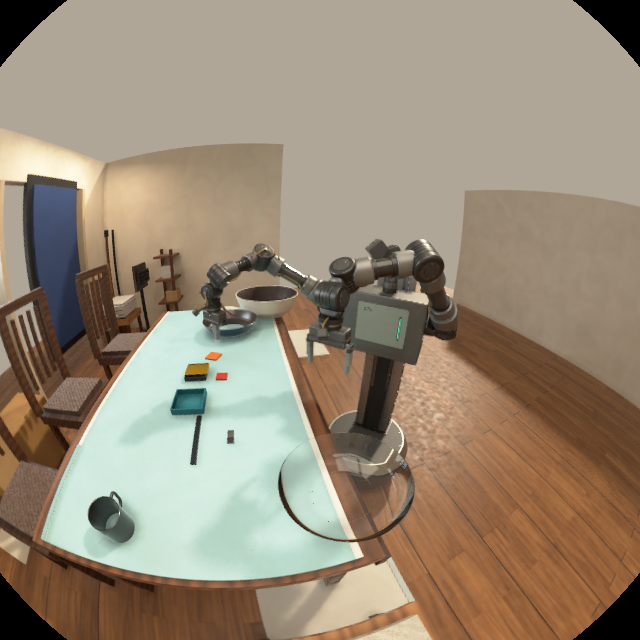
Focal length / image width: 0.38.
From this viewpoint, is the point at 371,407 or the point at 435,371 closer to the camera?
the point at 371,407

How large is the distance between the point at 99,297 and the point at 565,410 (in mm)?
4702

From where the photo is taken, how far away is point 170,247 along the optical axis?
9.854 ft

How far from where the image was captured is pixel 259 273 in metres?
3.540

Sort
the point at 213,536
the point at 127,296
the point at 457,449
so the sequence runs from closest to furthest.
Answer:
1. the point at 213,536
2. the point at 457,449
3. the point at 127,296

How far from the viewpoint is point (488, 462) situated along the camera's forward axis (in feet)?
4.240

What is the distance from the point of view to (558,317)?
2.747 metres

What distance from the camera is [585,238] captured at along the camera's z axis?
2.038 meters

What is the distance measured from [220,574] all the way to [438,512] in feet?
4.214

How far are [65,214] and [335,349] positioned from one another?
3756mm

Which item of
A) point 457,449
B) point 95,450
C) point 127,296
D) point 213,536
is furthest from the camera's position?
point 127,296

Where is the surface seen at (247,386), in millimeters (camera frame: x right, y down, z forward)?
(-324, 298, 1041)

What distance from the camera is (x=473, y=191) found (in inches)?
165.17

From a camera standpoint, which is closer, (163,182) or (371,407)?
(371,407)

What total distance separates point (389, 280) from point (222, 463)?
35.80 inches

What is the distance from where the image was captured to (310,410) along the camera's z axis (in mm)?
933

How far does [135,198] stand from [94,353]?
2.507 m

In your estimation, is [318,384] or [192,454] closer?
[192,454]

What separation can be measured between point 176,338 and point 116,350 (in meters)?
0.712

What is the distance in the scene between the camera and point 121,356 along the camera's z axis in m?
1.499

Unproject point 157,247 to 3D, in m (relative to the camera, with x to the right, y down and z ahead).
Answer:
(-2.371, -1.058, 2.937)

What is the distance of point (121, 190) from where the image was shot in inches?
95.47

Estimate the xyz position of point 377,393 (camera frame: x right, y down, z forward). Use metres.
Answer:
(0.324, 0.414, 1.317)
